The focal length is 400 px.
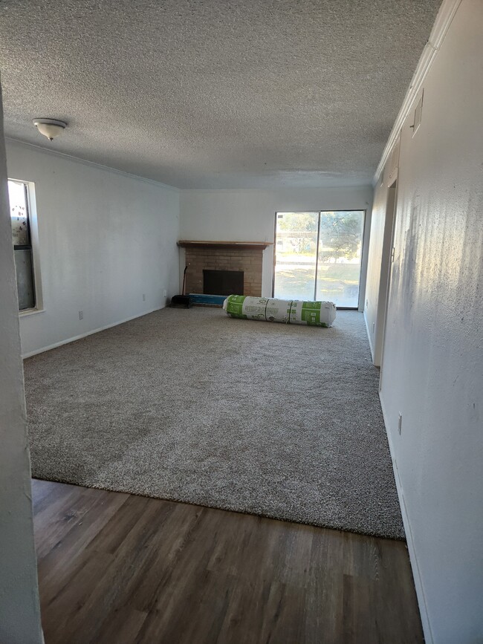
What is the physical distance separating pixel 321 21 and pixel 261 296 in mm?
6498

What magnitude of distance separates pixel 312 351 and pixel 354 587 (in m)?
3.43

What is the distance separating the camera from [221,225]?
828 cm

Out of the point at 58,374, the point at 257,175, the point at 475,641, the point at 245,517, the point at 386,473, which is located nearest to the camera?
the point at 475,641

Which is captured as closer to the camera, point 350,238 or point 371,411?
point 371,411

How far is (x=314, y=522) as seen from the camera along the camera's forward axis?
1985 mm

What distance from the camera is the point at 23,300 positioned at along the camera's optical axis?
467cm

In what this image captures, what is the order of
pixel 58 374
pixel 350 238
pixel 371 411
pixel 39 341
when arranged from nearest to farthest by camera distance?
pixel 371 411, pixel 58 374, pixel 39 341, pixel 350 238

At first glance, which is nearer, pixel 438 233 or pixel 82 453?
pixel 438 233

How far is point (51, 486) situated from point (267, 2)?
257 cm

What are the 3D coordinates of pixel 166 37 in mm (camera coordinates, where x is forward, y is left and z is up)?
(1909, 354, 1350)

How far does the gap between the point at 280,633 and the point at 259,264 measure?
706 centimetres

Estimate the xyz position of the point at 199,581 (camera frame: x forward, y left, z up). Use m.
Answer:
(1.65, 0.17, -1.06)

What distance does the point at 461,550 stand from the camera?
44.0 inches

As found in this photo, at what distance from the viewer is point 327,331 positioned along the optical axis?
19.9 ft

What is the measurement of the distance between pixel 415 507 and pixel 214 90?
262 centimetres

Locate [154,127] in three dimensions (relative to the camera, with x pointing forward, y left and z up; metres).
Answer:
(3.55, 0.77, 1.72)

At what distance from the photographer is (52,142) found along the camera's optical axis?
14.1 feet

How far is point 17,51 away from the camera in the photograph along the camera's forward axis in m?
2.12

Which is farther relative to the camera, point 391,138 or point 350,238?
point 350,238

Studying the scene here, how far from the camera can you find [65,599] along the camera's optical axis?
1.56 m

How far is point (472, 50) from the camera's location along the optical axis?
130 cm

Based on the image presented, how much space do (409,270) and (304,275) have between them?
577 cm
